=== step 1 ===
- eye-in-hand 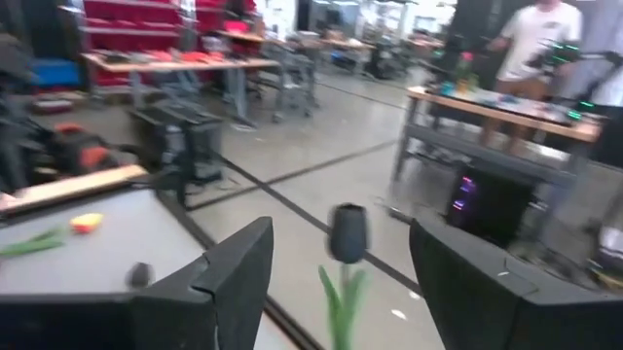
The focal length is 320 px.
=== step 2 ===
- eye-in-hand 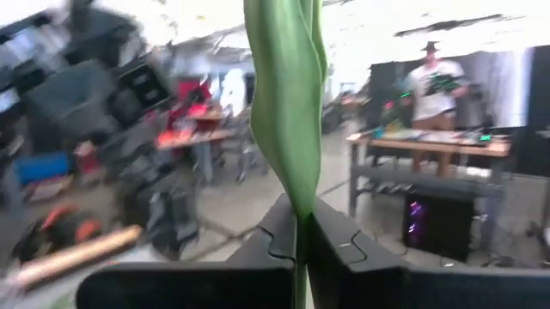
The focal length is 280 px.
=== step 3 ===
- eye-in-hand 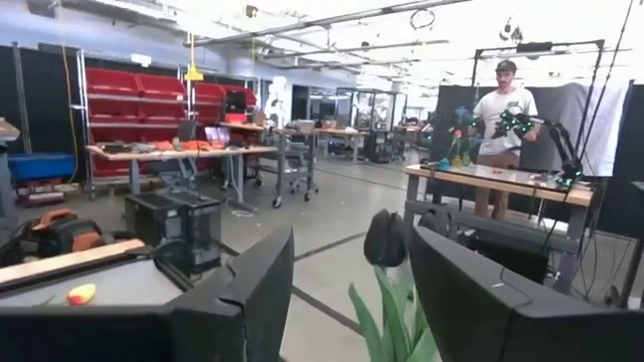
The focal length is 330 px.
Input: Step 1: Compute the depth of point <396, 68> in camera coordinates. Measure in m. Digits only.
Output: 5.41
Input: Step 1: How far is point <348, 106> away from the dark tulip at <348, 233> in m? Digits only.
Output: 4.79
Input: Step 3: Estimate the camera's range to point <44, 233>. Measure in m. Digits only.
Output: 1.58
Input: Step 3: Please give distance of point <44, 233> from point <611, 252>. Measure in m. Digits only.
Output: 4.36
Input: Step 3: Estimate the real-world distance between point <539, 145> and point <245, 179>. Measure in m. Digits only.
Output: 3.64
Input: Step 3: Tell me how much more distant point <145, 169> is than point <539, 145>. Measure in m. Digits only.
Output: 0.85
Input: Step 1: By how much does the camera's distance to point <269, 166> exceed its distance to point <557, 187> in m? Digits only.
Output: 0.87
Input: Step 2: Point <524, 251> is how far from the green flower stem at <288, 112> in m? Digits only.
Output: 2.85
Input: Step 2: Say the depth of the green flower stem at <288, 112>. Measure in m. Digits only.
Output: 0.09
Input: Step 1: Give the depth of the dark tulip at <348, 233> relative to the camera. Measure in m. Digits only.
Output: 0.23
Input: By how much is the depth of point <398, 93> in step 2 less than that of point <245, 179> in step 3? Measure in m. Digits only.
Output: 1.83
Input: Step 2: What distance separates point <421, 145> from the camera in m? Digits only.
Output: 2.20
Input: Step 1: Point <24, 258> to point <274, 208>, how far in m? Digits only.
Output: 1.73
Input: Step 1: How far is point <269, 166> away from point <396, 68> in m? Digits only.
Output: 3.61
